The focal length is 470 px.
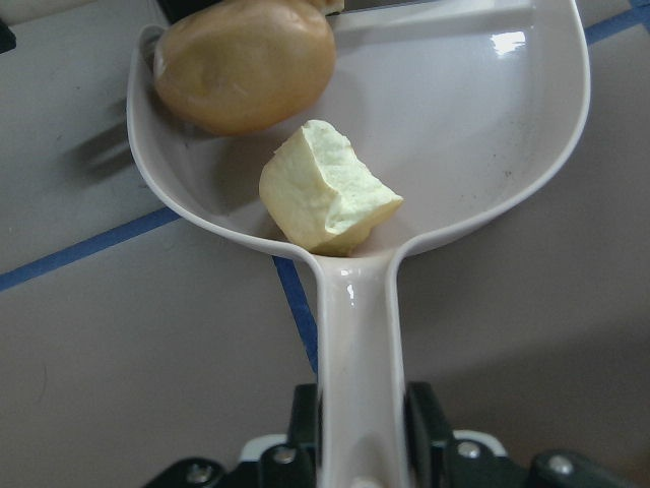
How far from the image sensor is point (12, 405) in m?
0.270

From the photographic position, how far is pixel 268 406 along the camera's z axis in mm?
248

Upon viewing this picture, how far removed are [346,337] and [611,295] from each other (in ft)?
0.494

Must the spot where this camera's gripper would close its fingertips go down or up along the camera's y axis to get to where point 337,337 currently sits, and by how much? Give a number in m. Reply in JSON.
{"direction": "up", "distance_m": 0.025}

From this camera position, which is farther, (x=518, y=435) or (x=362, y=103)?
(x=362, y=103)

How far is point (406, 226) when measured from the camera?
0.824 feet

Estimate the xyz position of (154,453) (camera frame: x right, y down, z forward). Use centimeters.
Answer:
(-9.2, 11.2, 25.2)

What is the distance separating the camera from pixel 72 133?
29.9 cm

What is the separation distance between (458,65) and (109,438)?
0.286m

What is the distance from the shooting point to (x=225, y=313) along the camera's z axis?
262mm

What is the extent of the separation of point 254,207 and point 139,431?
13.7 cm

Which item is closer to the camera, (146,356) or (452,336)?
(452,336)

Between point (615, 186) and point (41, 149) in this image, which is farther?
point (41, 149)

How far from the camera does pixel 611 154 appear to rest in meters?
0.248

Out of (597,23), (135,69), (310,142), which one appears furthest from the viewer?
(597,23)

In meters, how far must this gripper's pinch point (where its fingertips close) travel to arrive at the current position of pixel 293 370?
0.095

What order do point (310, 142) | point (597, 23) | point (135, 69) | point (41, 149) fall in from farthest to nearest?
point (41, 149), point (597, 23), point (135, 69), point (310, 142)

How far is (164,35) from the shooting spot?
0.770 feet

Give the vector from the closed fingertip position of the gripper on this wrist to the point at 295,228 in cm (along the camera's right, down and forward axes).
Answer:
(-2.7, -6.5, 6.2)

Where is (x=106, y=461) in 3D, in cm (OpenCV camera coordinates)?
(-12.0, 11.8, 25.6)

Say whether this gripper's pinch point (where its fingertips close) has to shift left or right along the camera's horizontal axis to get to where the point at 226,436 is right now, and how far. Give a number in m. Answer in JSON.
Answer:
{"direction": "left", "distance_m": 0.064}

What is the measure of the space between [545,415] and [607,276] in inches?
2.99

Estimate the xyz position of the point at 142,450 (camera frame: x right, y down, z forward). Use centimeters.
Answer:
(-9.9, 11.1, 25.4)

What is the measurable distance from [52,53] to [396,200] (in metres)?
0.260

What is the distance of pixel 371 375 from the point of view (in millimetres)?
161

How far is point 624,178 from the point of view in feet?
0.802

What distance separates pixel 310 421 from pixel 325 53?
16.6cm
